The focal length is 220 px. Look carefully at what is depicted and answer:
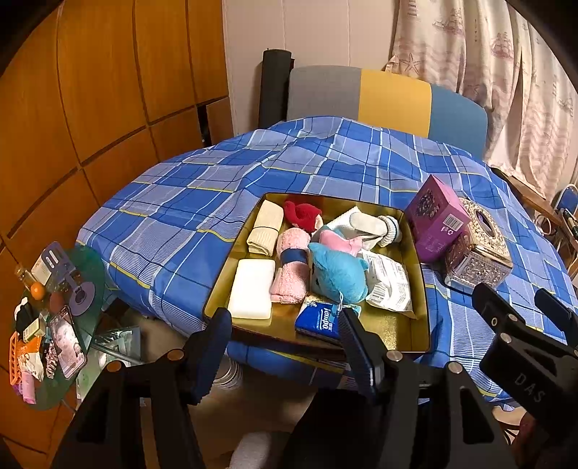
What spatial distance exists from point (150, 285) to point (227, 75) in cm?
153.2

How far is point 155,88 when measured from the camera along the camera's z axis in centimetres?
68.7

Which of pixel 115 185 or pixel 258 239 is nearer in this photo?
pixel 258 239

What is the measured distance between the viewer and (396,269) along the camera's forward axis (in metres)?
0.314

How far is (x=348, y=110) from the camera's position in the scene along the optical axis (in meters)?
0.925

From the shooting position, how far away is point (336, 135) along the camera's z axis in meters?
0.733

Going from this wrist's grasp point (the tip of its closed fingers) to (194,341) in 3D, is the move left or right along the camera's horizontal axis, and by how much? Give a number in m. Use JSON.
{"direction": "left", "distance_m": 0.038}

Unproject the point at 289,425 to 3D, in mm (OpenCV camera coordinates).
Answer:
(22, 603, 603)

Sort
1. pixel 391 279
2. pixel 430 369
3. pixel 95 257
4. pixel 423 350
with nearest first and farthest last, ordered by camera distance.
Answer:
pixel 430 369
pixel 423 350
pixel 391 279
pixel 95 257

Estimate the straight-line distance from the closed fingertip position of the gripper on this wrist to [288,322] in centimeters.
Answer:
17.0

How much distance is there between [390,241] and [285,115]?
109.7cm

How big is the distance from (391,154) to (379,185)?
0.265 meters

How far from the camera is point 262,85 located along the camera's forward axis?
105.9 cm

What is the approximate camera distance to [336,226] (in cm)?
37.7

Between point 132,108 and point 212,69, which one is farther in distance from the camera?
point 212,69

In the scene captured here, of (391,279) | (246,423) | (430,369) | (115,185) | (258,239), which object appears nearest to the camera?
(430,369)

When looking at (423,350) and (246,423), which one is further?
(246,423)

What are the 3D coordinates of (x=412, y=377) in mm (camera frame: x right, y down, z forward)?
(46, 45, 60)

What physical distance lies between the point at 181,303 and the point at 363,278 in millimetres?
277

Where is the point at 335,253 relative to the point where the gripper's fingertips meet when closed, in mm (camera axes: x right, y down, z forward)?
(62, -33, 132)

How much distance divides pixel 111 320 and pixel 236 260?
850 millimetres

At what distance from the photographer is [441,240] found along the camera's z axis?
29.8 centimetres

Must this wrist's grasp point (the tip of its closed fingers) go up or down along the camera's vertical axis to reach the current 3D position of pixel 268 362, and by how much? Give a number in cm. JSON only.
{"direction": "down", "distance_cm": 11.8}

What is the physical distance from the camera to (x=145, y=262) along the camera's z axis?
37.9 cm

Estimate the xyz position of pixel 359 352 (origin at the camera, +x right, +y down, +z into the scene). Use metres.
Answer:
(0.032, 0.042, 0.083)

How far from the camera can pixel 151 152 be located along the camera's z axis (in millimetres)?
826

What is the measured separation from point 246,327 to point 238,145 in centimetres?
75.3
